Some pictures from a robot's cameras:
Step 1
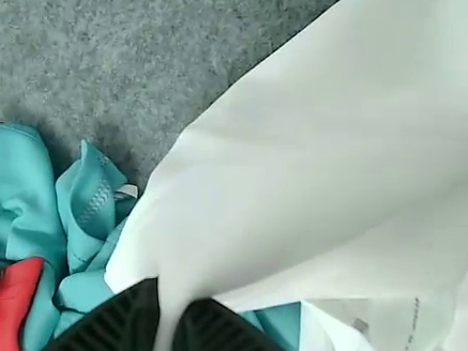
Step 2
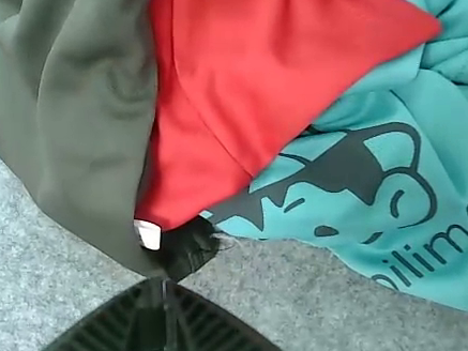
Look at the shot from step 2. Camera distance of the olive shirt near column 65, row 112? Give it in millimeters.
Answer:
181
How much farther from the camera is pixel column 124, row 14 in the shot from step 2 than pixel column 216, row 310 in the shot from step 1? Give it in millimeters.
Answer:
45
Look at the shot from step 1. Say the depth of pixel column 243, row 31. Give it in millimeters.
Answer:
232
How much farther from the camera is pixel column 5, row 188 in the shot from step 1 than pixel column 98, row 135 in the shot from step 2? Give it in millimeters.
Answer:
59
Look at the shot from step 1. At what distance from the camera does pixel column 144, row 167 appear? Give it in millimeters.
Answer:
246
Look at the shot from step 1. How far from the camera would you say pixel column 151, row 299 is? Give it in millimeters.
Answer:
119
